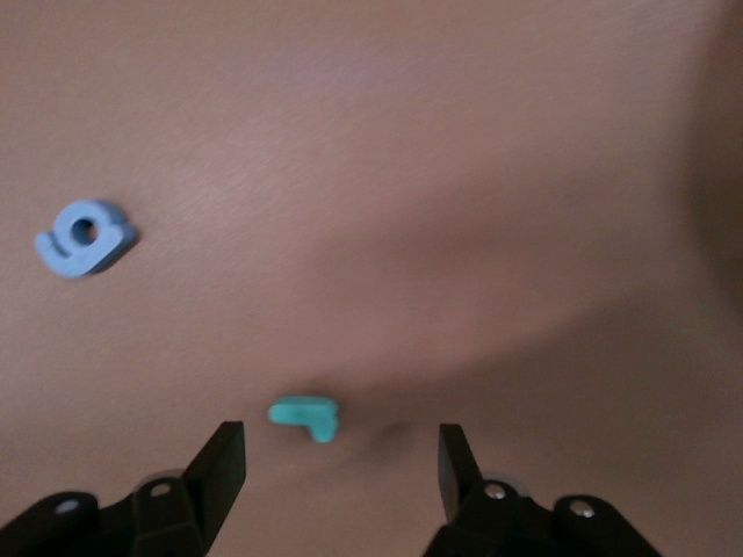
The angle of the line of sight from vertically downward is 10 deg.
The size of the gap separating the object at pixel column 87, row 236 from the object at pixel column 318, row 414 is 0.084m.
